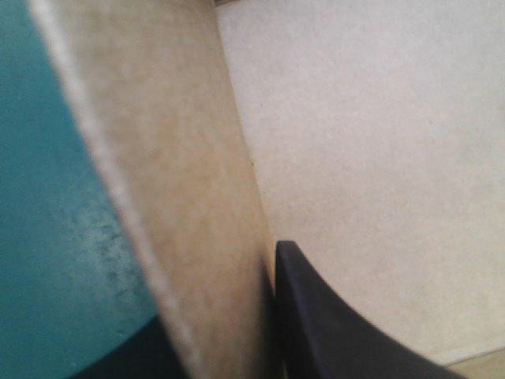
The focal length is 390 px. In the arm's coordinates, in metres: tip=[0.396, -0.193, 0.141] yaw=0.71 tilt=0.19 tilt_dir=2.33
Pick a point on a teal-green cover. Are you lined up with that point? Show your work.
Teal-green cover: at (47, 238)
Going straight down, the gripper lands at: (253, 220)
Offset right in the picture ~ -0.094 m
Offset up in the picture ~ -0.007 m
Picture right, in the arm's axes = (cos(yaw), sin(yaw)) = (cos(0.71), sin(0.71)) = (0.758, 0.652)
Picture up, in the arm's axes = (-sin(yaw), cos(yaw)) = (-0.652, 0.758)
Move = offset right * picture right + offset up * picture up = -0.094 * (0.758, 0.652) + (-0.007) * (-0.652, 0.758) = (-0.067, -0.067) m
Goal = tip + move = (0.396, -0.193) + (-0.067, -0.067) = (0.329, -0.260) m
Distance to move = sqrt((-0.067)**2 + (-0.067)**2) = 0.095 m
Lined up (within 0.02 m)? 0.095 >= 0.02, so no
